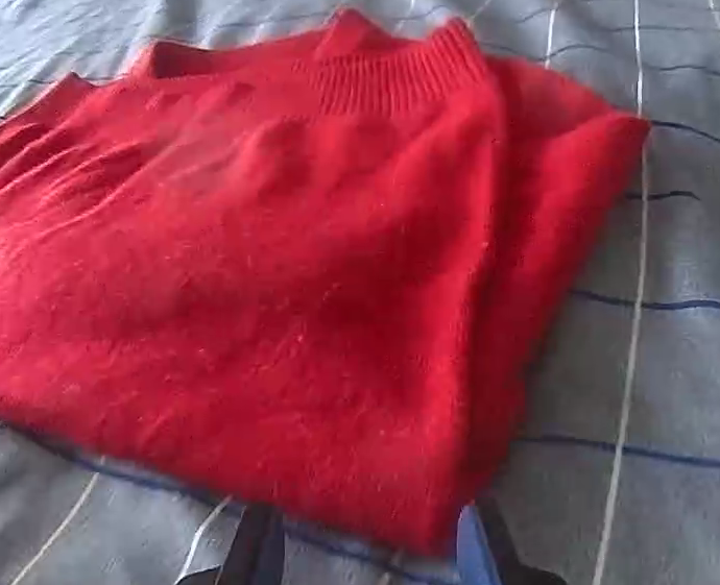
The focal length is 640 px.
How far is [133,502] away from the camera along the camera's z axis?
163 millimetres

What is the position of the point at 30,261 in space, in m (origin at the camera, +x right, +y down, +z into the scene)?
(-0.118, -0.013, 0.210)

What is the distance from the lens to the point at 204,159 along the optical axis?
264 millimetres

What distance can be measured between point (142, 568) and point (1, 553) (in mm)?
50

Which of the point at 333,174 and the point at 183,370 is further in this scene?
the point at 333,174

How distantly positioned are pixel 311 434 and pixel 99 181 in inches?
6.94

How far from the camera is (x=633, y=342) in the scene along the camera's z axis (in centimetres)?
17.4

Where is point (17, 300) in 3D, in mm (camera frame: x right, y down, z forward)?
(-120, 1, 202)

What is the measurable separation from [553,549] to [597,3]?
12.55 inches

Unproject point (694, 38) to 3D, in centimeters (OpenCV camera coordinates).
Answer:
(17.3, -13.7, 28.5)

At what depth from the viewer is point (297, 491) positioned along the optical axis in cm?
14.6

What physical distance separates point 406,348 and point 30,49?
57.4 cm

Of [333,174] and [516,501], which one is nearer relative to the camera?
[516,501]

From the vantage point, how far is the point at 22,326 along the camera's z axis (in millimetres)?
195

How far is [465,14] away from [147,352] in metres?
0.270

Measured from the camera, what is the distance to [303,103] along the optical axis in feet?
0.932

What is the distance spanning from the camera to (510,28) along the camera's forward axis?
1.041 ft

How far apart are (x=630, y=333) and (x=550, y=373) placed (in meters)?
0.029

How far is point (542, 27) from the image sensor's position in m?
0.313

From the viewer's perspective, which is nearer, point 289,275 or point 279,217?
point 289,275

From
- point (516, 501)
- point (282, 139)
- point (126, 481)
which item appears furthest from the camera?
point (282, 139)

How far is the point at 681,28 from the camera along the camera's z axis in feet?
0.972

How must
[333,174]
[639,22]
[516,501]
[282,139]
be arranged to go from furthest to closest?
[639,22]
[282,139]
[333,174]
[516,501]
